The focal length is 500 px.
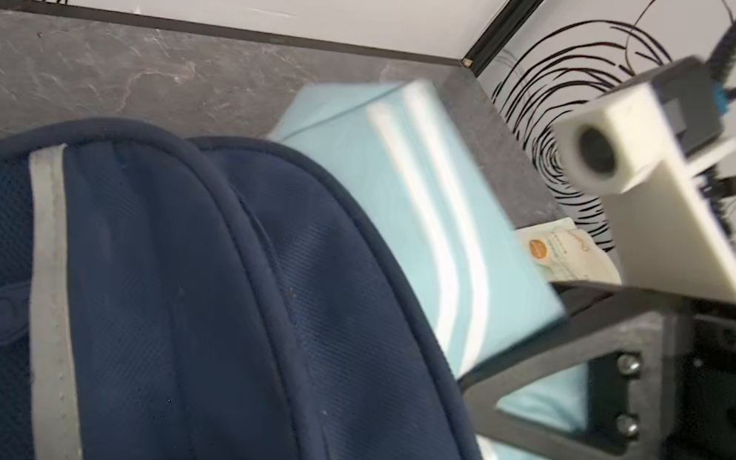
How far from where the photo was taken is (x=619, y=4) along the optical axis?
0.739 m

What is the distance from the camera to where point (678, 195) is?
0.185 meters

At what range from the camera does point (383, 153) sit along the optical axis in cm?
16.1

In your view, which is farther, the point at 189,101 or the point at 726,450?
the point at 189,101

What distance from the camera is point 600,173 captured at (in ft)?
0.646

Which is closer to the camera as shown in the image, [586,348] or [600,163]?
[586,348]

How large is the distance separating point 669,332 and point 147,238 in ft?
0.570

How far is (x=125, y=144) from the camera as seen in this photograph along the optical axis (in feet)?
0.428

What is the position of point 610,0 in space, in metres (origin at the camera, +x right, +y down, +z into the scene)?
(0.332, -0.294, 0.746)

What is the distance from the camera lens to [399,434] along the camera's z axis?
112 mm

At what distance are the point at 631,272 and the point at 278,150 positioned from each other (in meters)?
0.156

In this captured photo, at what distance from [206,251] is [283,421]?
0.041 m

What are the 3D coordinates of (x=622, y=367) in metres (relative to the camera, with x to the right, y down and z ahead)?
(0.089, 0.046, 0.181)

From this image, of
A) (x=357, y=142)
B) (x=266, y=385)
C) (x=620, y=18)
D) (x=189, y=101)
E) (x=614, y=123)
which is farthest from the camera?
(x=620, y=18)

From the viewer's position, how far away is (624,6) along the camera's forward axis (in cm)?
73.3

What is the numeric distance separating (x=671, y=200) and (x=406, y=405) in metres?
0.131

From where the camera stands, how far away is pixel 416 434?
0.113m

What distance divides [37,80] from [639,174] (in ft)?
1.342

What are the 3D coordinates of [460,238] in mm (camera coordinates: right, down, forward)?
(29, 3, 162)

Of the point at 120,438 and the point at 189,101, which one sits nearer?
the point at 120,438

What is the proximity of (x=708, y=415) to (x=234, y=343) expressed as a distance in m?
0.167

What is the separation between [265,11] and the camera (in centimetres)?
58.6

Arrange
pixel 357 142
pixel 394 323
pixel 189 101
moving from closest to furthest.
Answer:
pixel 394 323 < pixel 357 142 < pixel 189 101
